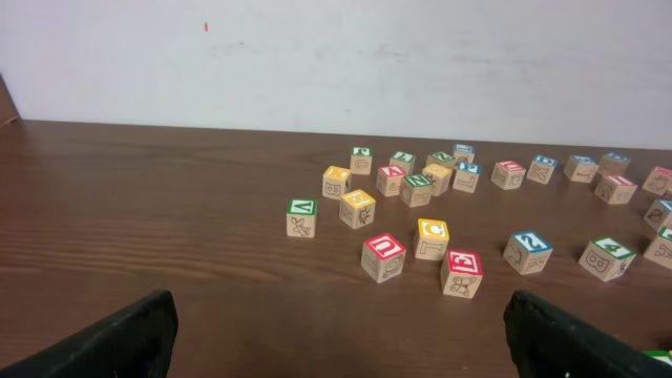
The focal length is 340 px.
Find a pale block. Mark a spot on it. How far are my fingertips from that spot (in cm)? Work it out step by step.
Where the fingertips would meet: pixel (335, 310), depth ≈ 9.5 cm
Pale block: pixel (607, 257), depth ≈ 33.4 cm
Forward = object depth - fingertip depth = 33.4 - 9.5 = 23.9 cm
Right of the fingertips ≈ 26.7 cm
Down from the fingertips ≈ 3.3 cm
Distance = √(forward² + right² + down²) = √(23.9² + 26.7² + 3.3²) = 36.0 cm
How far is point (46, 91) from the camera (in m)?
0.584
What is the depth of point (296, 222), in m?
0.364
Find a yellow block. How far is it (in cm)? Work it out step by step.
Position in the image: (433, 229)
Opposite edges: (418, 227), (447, 230)
Size in pixels = √((447 - 418)² + (230 - 227)²) = 29 px
Real size ≈ 3.0 cm
Distance = focal length × real size / size in pixels = 340 × 3.0 / 29 = 35.2 cm
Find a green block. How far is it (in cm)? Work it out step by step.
Position in the image: (301, 206)
Opposite edges: (288, 206), (316, 206)
Size in pixels = 316 - 288 = 28 px
Real size ≈ 3.1 cm
Distance = focal length × real size / size in pixels = 340 × 3.1 / 28 = 37.6 cm
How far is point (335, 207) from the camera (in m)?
0.425
